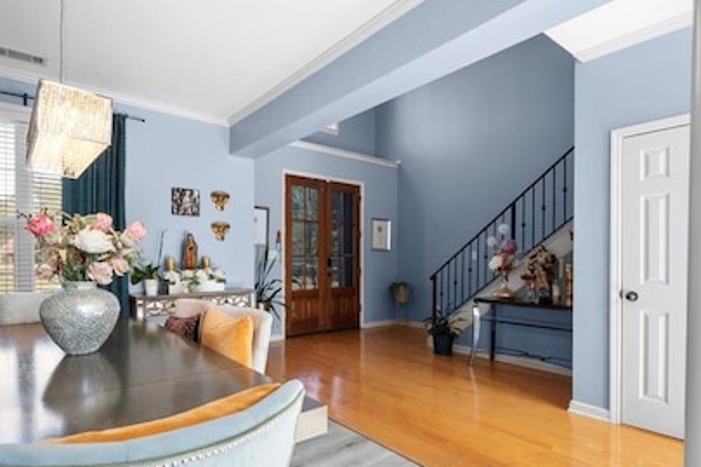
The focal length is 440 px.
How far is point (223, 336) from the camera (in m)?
1.905
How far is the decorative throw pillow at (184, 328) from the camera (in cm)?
229.5
